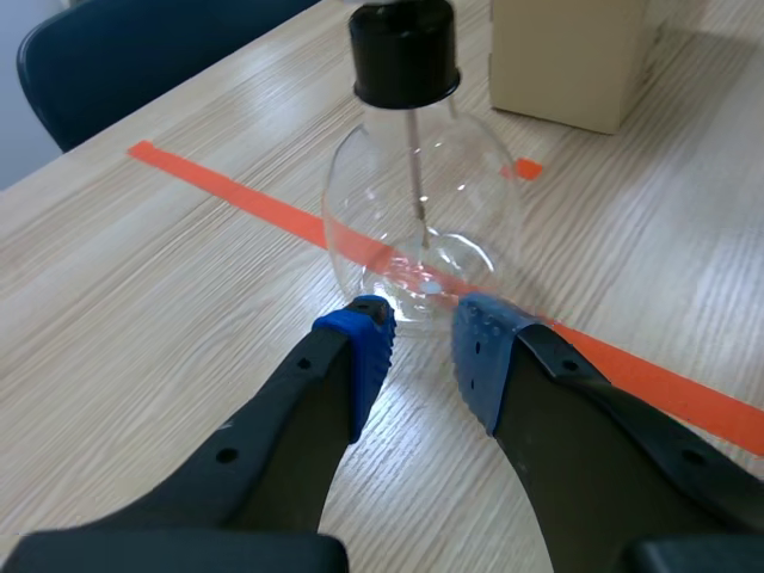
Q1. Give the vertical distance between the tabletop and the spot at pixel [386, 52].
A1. 13.3 cm

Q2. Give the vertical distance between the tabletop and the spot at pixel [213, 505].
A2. 13.5 cm

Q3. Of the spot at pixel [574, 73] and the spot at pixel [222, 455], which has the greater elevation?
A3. the spot at pixel [222, 455]

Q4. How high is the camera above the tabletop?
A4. 19.8 cm

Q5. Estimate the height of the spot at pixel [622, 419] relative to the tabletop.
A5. 11.6 cm

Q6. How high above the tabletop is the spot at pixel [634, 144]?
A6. 0.0 cm

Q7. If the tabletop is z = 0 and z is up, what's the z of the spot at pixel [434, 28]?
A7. 13.6 cm

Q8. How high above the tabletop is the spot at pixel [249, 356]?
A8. 0.0 cm

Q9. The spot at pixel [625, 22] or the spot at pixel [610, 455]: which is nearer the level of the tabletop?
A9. the spot at pixel [625, 22]

